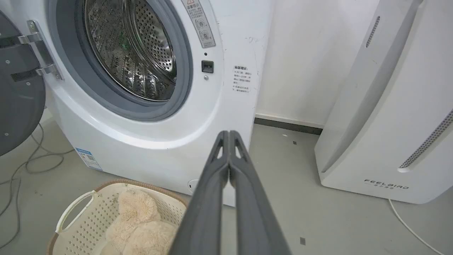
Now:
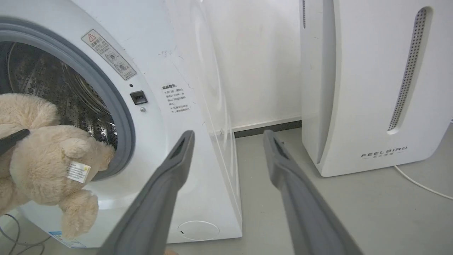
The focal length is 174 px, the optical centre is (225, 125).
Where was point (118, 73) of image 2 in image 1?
[199, 39]
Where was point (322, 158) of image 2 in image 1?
[329, 169]
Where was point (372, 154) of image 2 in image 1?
[374, 182]
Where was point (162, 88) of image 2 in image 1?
[235, 67]
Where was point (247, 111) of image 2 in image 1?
[274, 102]
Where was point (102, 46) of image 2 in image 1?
[196, 11]
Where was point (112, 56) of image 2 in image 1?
[201, 24]
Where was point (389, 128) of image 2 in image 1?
[401, 166]
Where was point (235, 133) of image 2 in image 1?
[255, 118]
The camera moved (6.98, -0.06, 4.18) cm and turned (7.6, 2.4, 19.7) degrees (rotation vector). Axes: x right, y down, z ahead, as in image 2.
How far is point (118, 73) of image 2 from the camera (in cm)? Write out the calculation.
In image 1: (199, 39)
Lens distortion: small
Without the rotation = (199, 39) rotated by (-7.6, -2.4, -19.7) degrees = (170, 79)
Parallax in x = 170 − 118 = 52 px
Pixels from centre = 170 − 225 = -55 px
Depth = (focal length × move right − pixels from centre × move ahead) / parallax = (174 × 6.98 − (-55) × 4.18) / 52 = (1214.52 − (-229.9)) / 52 = 1444.42 / 52 = 27.8 cm
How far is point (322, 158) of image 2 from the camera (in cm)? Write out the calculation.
In image 1: (329, 169)
Lens distortion: small
Without the rotation = (329, 169) rotated by (-7.6, -2.4, -19.7) degrees = (335, 155)
Parallax in x = 335 − 322 = 13 px
Pixels from centre = 335 − 225 = 110 px
Depth = (focal length × move right − pixels from centre × move ahead) / parallax = (174 × 6.98 − 110 × 4.18) / 13 = (1214.52 − 459.8) / 13 = 754.72 / 13 = 58.1 cm
